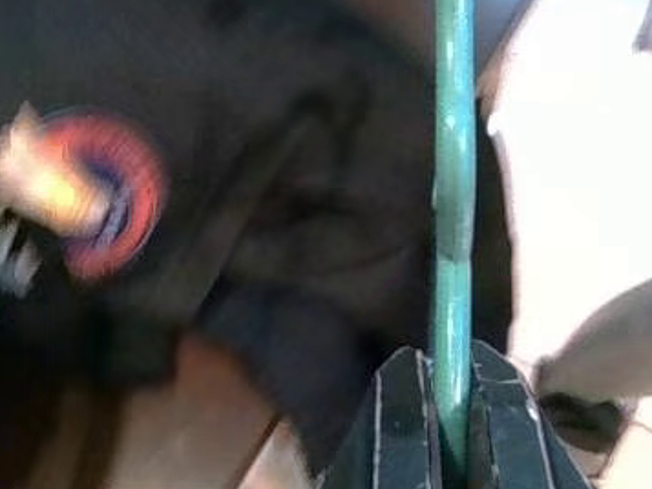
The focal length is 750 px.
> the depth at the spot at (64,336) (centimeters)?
around 35.6 centimeters
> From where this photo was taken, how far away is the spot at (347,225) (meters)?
around 0.349 meters
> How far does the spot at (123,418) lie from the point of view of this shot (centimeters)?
around 34.6 centimeters
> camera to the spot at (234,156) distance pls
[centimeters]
around 34.6 centimeters
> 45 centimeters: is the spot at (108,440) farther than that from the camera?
no
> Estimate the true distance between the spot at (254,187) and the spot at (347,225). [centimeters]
around 4.6 centimeters
